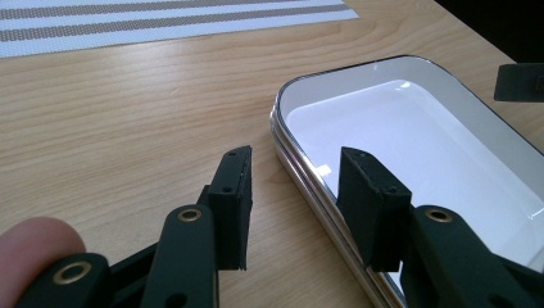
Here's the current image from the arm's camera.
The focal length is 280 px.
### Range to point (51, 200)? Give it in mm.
124 mm

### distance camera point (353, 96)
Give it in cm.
20.7 cm

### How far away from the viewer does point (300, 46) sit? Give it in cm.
23.7 cm

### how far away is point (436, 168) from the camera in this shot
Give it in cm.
18.9 cm

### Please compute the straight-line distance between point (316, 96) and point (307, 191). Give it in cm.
7.5 cm

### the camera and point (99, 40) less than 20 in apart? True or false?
true

